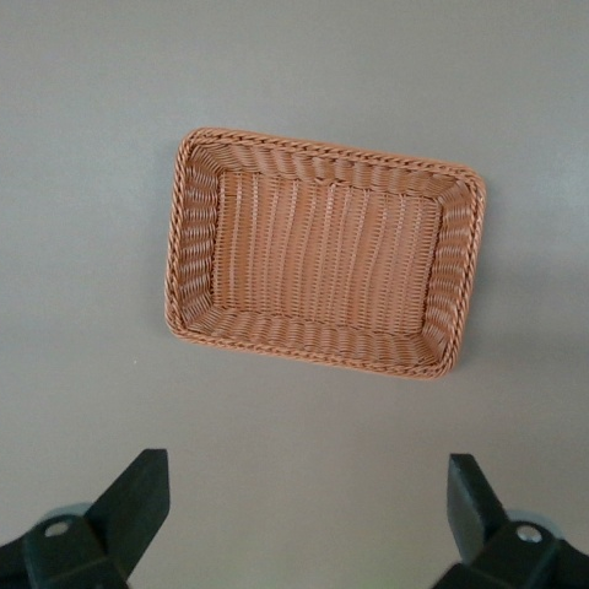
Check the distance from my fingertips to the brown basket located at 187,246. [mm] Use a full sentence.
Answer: Right now, the brown basket located at 187,246 is 443 mm from the gripper tips.
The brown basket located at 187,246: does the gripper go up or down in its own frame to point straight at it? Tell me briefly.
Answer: Move the gripper up.
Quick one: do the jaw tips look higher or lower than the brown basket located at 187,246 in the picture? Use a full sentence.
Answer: In the picture, the jaw tips appear lower than the brown basket located at 187,246.
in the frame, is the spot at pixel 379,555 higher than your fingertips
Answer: No.
